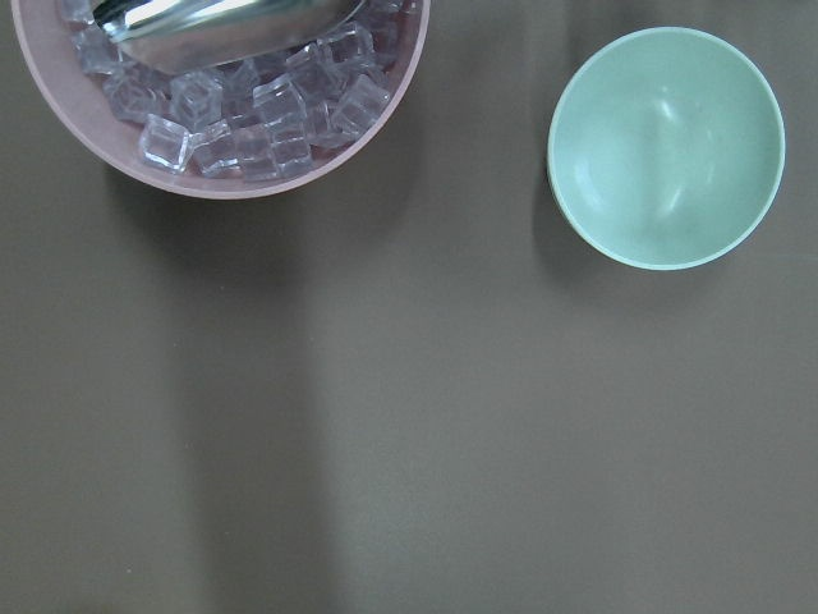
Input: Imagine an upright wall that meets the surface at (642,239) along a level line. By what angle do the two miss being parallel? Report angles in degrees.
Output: 33 deg
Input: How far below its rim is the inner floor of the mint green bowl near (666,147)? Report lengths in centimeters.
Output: 4.9 cm
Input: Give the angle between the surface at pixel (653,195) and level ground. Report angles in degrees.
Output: 6 deg
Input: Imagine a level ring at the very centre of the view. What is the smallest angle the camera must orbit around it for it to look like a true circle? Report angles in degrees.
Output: 4 deg
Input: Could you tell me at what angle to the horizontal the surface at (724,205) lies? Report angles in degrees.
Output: 62 deg
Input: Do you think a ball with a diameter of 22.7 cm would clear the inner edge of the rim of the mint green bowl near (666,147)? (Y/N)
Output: N
